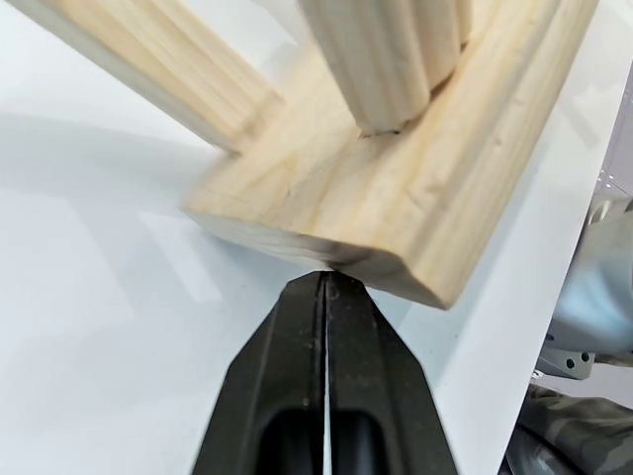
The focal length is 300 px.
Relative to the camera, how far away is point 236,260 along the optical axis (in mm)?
165

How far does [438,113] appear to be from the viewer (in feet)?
0.212

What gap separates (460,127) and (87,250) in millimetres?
176

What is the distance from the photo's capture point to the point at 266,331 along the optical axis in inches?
2.58

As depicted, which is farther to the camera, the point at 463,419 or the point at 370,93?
the point at 463,419

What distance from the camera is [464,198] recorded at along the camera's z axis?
63 mm

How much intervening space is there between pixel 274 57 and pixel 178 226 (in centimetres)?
13.3

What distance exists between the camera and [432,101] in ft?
0.223

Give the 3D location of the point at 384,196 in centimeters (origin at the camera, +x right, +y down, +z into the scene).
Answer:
(1.3, -1.3, 6.2)

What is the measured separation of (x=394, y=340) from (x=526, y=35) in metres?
0.078

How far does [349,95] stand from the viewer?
64 mm

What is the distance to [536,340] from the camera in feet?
0.610

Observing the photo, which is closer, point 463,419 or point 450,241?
point 450,241

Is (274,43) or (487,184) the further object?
(274,43)

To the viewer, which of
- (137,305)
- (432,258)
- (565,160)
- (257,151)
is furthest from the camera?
(565,160)

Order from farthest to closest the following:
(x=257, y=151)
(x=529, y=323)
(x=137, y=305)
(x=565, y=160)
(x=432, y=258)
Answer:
(x=565, y=160), (x=529, y=323), (x=137, y=305), (x=257, y=151), (x=432, y=258)

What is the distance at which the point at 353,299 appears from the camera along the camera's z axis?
0.236 ft

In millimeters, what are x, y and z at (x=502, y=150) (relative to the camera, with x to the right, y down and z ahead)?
(42, -25, 70)

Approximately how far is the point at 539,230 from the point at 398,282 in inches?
7.60

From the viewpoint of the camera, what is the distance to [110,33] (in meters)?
0.090

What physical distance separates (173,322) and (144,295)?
0.020m

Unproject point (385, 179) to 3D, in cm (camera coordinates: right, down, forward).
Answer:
(1.3, -1.7, 6.4)

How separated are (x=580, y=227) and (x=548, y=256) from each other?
40 millimetres
